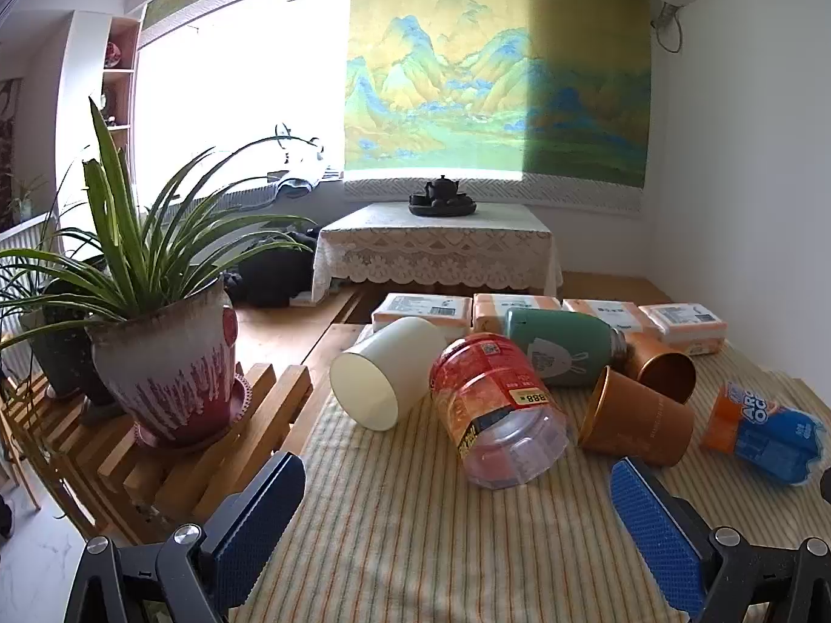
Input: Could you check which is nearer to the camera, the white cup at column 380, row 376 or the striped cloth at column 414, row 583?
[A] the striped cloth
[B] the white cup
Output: A
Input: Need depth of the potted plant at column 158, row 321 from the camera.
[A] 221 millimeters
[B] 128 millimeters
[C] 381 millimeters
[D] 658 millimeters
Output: A
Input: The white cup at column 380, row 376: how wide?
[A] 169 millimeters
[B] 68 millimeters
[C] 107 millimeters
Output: B
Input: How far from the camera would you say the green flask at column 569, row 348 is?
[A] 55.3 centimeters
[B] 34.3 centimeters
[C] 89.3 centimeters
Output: B
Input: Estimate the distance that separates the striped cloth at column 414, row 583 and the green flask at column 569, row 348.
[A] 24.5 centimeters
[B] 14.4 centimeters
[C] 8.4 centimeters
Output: A
